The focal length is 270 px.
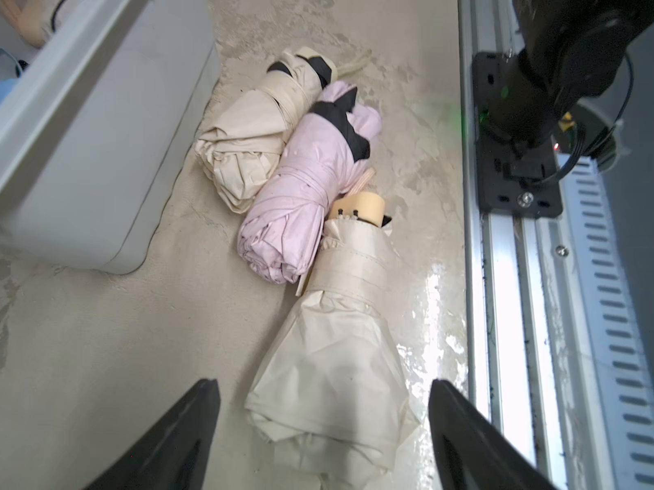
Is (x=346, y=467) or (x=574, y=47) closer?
(x=346, y=467)

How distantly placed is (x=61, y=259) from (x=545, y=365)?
350 millimetres

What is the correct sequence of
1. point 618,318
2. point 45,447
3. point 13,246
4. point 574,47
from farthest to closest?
point 618,318, point 45,447, point 574,47, point 13,246

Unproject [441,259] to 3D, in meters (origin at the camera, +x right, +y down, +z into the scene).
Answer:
(0.102, 0.011, 0.247)

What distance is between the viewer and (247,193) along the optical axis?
0.22 meters

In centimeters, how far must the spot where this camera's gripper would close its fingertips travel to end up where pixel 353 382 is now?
6.4

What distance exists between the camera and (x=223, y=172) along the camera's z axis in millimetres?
219

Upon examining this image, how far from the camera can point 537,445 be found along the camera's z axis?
0.20 m

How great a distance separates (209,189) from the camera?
27.2 centimetres

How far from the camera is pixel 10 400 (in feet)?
0.69

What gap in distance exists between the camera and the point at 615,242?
248 millimetres

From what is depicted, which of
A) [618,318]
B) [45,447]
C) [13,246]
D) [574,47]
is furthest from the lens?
[618,318]

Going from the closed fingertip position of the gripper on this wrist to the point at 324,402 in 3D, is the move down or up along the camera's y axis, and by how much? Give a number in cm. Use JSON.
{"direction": "down", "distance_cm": 3.1}

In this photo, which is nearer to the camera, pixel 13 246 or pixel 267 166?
pixel 13 246

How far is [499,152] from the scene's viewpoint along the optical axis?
272 mm

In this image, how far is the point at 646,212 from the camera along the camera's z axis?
0.842ft

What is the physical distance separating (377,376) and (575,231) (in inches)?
9.18

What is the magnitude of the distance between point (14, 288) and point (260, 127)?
0.830ft

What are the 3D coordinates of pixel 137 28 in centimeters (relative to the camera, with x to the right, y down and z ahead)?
(-12.9, -13.8, 18.2)

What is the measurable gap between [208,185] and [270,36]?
8.55 inches

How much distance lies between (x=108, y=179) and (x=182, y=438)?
0.597ft

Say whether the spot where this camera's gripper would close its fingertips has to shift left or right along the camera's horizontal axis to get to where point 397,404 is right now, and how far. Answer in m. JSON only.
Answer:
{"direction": "right", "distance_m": 0.041}

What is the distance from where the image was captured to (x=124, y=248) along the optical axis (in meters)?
0.21

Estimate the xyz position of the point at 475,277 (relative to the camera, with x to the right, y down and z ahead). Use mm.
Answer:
(130, 26, 241)

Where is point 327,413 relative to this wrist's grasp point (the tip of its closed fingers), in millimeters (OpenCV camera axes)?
(1, 35, 50)

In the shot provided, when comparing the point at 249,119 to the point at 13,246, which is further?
the point at 249,119

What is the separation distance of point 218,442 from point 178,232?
0.545 ft
